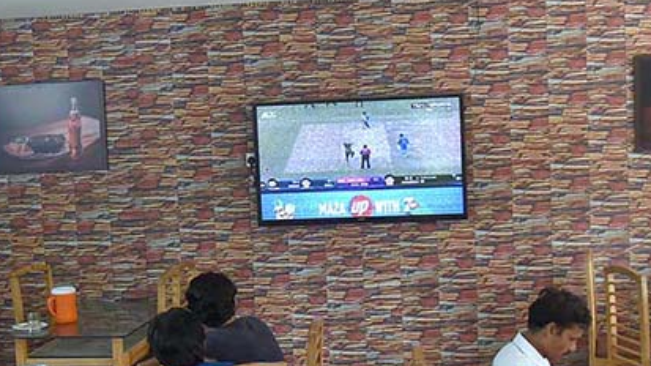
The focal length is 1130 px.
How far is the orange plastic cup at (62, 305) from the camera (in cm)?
576.2
